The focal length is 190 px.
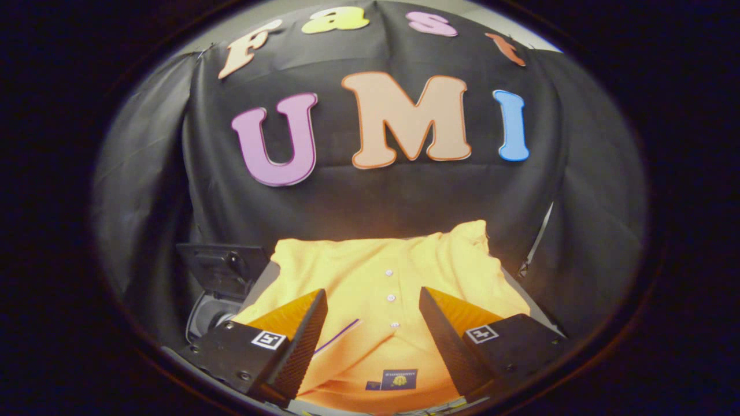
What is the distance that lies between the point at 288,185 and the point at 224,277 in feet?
1.184

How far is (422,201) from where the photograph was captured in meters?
0.529

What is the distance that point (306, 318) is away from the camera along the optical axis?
0.316 feet

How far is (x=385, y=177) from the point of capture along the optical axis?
498mm

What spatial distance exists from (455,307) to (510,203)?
0.601m

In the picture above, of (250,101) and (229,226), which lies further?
(229,226)

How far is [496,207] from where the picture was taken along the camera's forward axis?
0.533 meters

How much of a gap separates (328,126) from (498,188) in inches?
21.44

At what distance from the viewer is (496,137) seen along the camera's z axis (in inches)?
16.85

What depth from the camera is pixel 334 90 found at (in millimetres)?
378

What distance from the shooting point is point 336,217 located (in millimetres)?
558

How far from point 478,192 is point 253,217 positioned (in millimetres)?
745

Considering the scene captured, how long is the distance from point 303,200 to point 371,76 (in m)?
0.447

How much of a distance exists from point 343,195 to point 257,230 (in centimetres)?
36.0

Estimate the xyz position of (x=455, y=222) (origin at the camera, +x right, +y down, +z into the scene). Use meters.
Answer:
(0.257, 0.026, 0.561)

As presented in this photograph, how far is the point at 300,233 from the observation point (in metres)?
0.586

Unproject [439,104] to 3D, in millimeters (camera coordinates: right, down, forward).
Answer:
(169, -330, 387)

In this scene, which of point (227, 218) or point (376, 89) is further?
point (227, 218)

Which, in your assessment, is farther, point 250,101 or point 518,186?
point 518,186

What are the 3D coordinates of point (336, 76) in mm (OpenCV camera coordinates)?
(-99, -417, 356)

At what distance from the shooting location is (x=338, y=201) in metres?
0.536
